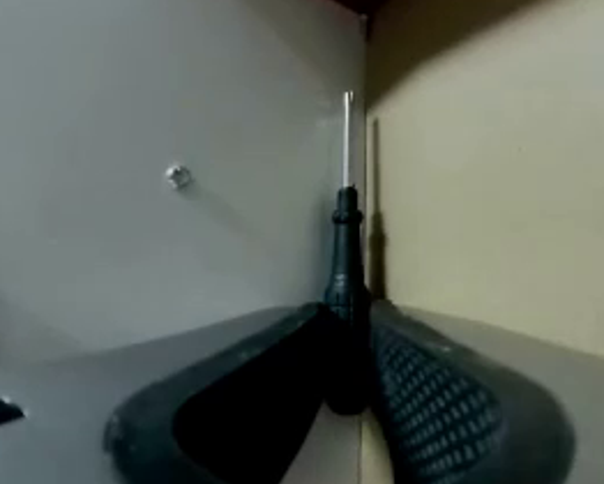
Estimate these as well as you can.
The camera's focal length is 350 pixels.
Operator: distance from the spot at <183, 58> to the spot at <245, 353> in centimetres?
Robot: 8.7
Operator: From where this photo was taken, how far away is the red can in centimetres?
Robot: Can't see any red can.
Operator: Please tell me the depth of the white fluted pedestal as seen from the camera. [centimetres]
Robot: No white fluted pedestal visible.
Operator: Give the depth of the screwdriver relative to the camera. [centimetres]
Robot: 12.2
